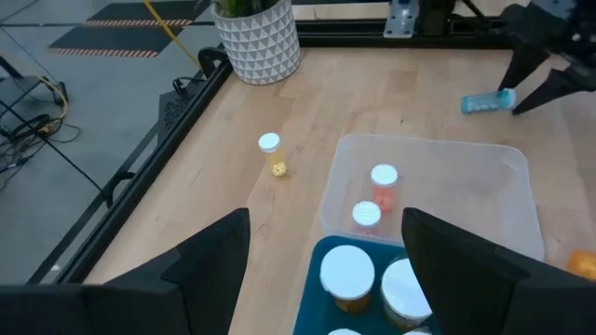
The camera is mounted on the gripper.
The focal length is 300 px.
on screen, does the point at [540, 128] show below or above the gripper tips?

above

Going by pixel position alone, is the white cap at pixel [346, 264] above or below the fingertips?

below

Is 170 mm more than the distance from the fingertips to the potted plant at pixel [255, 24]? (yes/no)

no

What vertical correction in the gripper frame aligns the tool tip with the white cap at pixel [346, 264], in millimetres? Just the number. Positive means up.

-106

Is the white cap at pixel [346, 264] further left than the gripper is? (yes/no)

no

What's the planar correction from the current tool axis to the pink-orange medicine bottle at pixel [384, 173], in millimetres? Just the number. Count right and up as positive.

[+75, -53]

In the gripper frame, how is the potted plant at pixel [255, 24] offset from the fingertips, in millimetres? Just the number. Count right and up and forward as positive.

[-80, +108, +411]

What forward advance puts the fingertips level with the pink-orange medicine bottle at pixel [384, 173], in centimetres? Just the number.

19.2

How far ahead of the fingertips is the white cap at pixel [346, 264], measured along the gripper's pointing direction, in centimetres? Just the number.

11.4

